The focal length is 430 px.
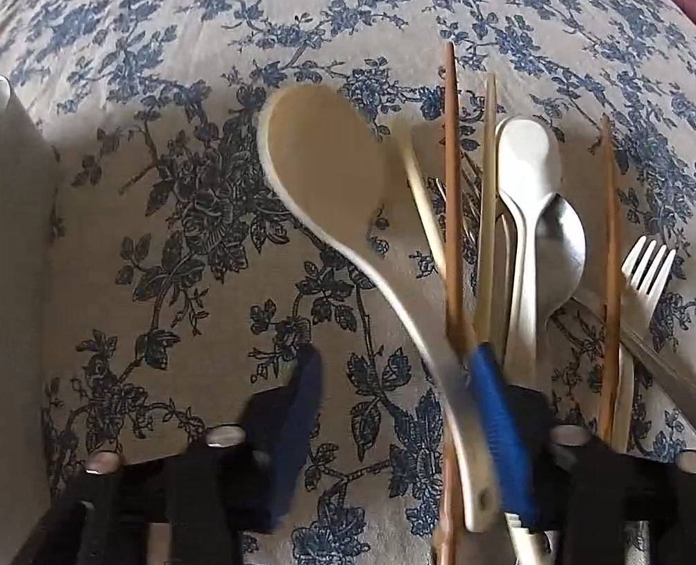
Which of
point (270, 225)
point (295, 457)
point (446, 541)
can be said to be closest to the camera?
point (295, 457)

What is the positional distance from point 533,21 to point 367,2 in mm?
116

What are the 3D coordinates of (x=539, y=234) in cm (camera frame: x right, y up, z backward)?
(7.0, 1.7, -14.4)

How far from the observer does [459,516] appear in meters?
0.117

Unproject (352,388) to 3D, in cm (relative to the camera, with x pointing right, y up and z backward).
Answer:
(0.1, -3.6, -14.1)

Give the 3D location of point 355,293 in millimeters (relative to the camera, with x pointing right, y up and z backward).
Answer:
(3, -4, -154)

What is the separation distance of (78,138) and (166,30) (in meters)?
0.091

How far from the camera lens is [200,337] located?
14.5cm

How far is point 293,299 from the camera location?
0.152m

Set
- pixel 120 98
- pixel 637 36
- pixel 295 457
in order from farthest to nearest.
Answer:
pixel 637 36
pixel 120 98
pixel 295 457

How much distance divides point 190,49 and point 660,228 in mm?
271

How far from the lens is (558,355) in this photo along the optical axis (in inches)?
5.76

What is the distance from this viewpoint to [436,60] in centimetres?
20.6

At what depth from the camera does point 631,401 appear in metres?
0.132

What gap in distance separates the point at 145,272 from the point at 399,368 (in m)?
0.102

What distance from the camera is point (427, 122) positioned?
0.187 metres

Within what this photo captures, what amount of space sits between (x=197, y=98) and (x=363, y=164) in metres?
0.096

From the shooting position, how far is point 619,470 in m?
0.062

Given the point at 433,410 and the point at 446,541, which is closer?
the point at 446,541

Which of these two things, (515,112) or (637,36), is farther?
(637,36)

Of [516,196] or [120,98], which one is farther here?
[120,98]

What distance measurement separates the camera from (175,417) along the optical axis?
0.134 metres
